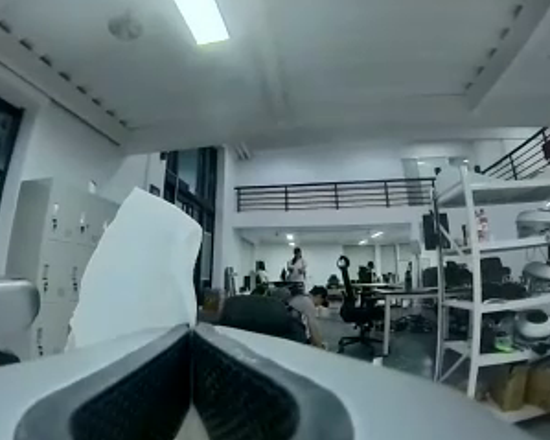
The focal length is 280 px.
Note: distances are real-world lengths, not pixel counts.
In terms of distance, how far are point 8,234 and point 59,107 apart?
3.985ft

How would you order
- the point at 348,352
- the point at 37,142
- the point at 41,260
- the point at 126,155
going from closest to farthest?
the point at 41,260 → the point at 37,142 → the point at 126,155 → the point at 348,352

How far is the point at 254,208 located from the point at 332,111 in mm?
3068

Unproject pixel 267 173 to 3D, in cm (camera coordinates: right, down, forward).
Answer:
(-12.3, -86.5, 527.4)

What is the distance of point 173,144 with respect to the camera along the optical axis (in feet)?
8.948

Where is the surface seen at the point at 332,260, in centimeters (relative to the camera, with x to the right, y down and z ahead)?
(111.1, 78.4, 556.9)

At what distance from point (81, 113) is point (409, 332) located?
5.225 m

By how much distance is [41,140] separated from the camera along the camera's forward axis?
1.650 meters

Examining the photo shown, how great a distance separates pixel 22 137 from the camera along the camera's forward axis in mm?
1559

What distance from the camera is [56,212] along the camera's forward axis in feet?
4.841

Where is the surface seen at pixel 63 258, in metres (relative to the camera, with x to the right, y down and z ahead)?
(-1.426, 0.309, 1.550)

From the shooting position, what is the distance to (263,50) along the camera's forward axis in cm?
162.7

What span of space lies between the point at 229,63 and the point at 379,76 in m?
1.239

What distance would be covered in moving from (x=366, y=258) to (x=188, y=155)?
3869 mm

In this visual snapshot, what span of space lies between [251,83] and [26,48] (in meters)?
1.868

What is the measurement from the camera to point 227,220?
5186mm

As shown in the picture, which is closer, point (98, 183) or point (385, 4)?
point (385, 4)

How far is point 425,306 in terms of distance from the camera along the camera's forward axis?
5337 millimetres

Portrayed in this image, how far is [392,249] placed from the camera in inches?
216.21

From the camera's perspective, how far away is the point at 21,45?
1238 mm

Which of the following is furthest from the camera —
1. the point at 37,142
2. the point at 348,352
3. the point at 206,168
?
the point at 206,168

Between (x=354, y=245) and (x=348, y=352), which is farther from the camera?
(x=354, y=245)
